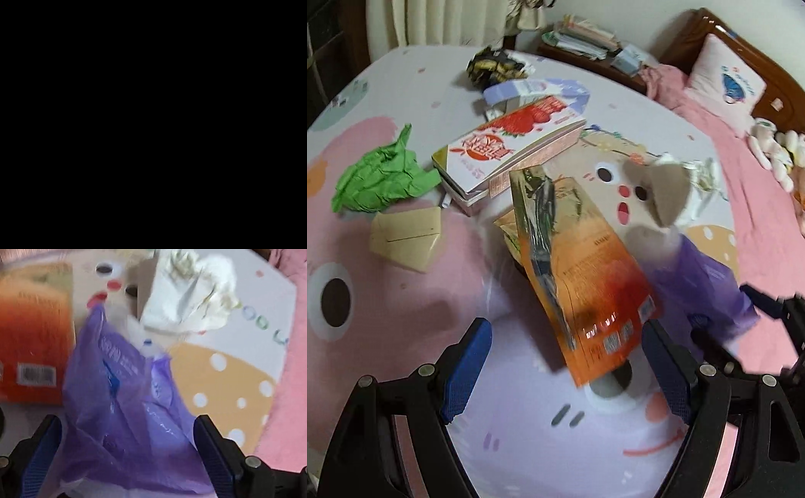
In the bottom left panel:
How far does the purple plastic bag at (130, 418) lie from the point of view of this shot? 110 mm
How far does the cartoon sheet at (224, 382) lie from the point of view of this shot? 197 mm
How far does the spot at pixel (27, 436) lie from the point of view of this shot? 143 mm
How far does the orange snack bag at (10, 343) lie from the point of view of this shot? 137 mm
